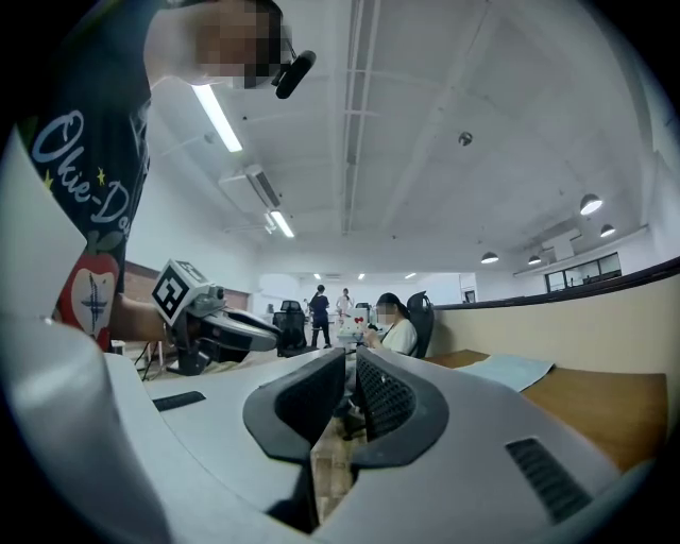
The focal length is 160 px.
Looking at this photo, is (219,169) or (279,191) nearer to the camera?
(219,169)

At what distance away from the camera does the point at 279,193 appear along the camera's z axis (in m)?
2.953

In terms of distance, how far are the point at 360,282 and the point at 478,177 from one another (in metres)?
3.842

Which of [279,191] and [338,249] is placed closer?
[279,191]

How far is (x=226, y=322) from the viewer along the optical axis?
0.175 m

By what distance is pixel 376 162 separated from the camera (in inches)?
96.33

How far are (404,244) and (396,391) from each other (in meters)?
4.637

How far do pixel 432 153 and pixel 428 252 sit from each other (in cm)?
270.9

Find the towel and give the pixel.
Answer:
(517, 369)

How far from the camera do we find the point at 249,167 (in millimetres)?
2022

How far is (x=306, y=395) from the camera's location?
6.8 centimetres

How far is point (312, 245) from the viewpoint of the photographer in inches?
179.58

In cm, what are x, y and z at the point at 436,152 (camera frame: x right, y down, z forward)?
(146.9, -196.0, 210.1)

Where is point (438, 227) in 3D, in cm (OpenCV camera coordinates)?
(262.5, -123.9, 420.1)

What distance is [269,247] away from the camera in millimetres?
4658

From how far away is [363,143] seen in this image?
211.0cm

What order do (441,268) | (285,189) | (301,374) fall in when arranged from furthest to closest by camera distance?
(441,268)
(285,189)
(301,374)

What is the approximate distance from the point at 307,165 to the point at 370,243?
2662mm
